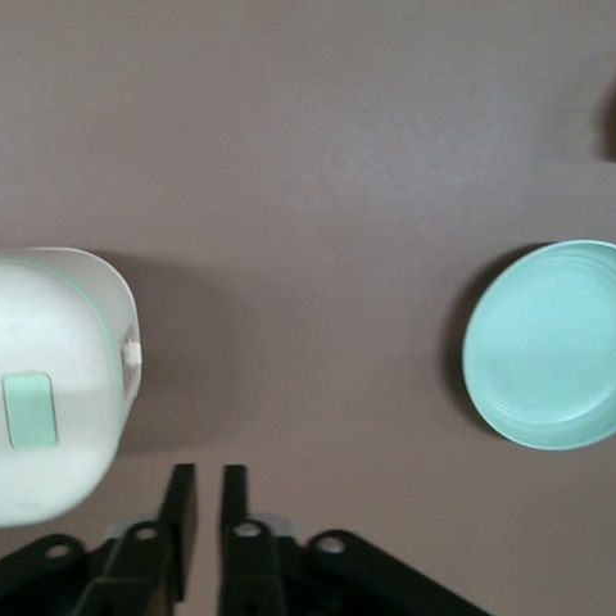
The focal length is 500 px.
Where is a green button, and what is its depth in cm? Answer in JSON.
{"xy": [27, 390], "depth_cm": 26.8}
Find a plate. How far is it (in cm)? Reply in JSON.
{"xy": [557, 334], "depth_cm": 46.1}
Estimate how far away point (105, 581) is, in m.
0.085
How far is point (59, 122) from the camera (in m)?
0.412
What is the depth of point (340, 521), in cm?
49.7
